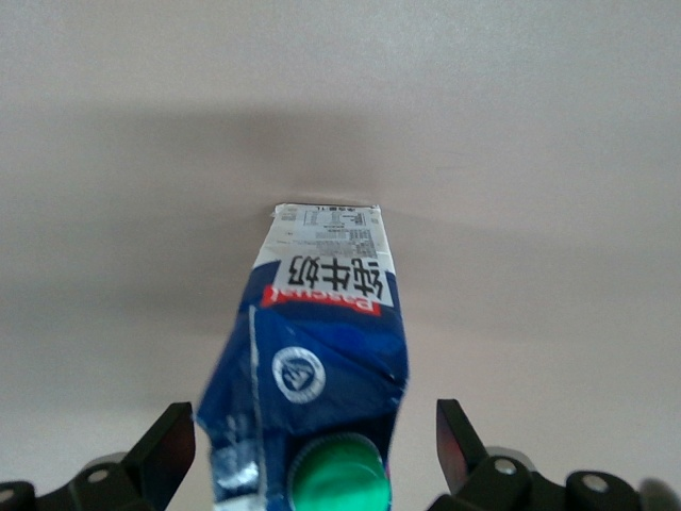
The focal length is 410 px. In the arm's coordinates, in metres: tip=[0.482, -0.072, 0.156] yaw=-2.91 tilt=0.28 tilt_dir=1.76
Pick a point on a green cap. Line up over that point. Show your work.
Green cap: pixel (337, 479)
Where the gripper would land: (315, 407)
Error right in the image: about 0.009 m
Error up in the image: about 0.009 m (measured parallel to the ground, though from here the point appears below the landing spot)
Image right, in the arm's axes = (cos(yaw), sin(yaw)) = (cos(-2.91), sin(-2.91)) = (-0.973, -0.230)
Image up, in the arm's axes = (-sin(yaw), cos(yaw)) = (0.230, -0.973)
Move = error right * image right + error up * image up = 0.009 * (-0.973, -0.230) + 0.009 * (0.230, -0.973) = (-0.007, -0.011) m
Target = tip + move = (0.482, -0.072) + (-0.007, -0.011) = (0.475, -0.083) m
Distance to move = sqrt((-0.007)^2 + (-0.011)^2) = 0.013 m
Lined up before the move (within 0.02 m)? 0.013 < 0.02, so yes
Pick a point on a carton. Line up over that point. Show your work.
Carton: pixel (325, 331)
Where the gripper would land: (315, 407)
Error right in the image: about 0.005 m
Error up in the image: about 0.039 m
Image right, in the arm's axes = (cos(yaw), sin(yaw)) = (cos(-2.91), sin(-2.91)) = (-0.973, -0.230)
Image up, in the arm's axes = (-sin(yaw), cos(yaw)) = (0.230, -0.973)
Move = error right * image right + error up * image up = 0.005 * (-0.973, -0.230) + 0.039 * (0.230, -0.973) = (0.004, -0.039) m
Target = tip + move = (0.482, -0.072) + (0.004, -0.039) = (0.486, -0.111) m
Distance to move = sqrt(0.004^2 + (-0.039)^2) = 0.039 m
Lined up before the move (within 0.02 m)? 0.039 >= 0.02, so no
